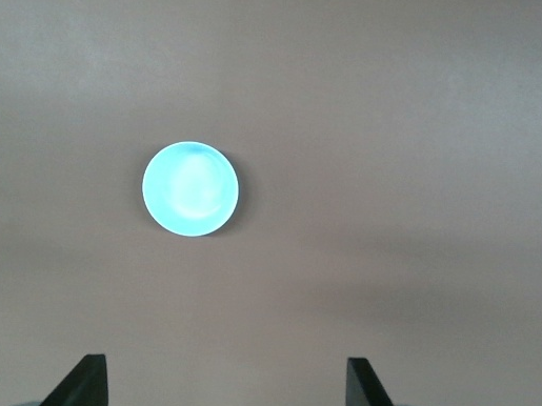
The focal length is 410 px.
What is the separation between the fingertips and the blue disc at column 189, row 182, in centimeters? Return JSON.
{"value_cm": 40.7}

